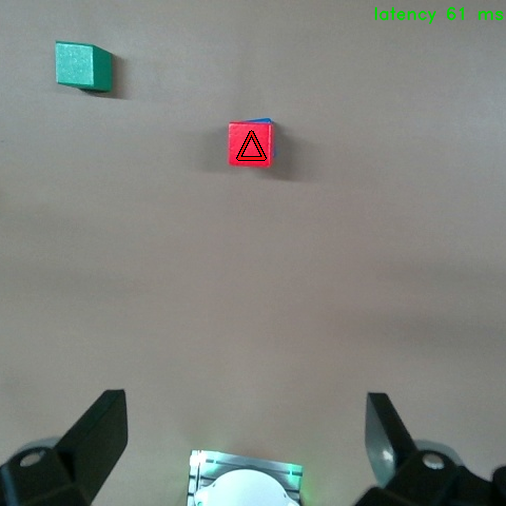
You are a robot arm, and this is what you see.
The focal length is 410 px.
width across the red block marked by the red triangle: 5.3 centimeters
